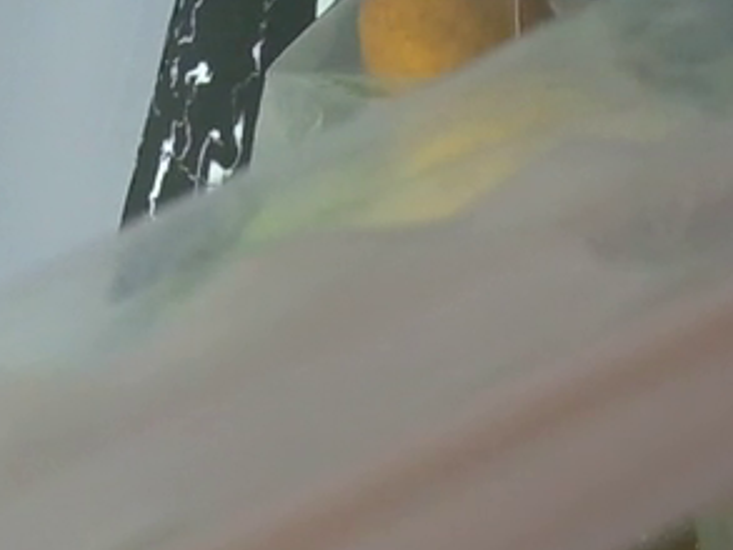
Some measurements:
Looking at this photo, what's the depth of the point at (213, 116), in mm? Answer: 428 millimetres.
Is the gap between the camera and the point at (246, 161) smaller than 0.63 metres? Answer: Yes.
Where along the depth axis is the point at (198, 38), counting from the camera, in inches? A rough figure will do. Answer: 17 inches.
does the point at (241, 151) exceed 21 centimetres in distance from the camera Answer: Yes.
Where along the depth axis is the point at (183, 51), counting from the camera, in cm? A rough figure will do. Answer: 45 centimetres.
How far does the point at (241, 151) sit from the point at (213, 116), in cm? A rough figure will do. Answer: 3 centimetres.
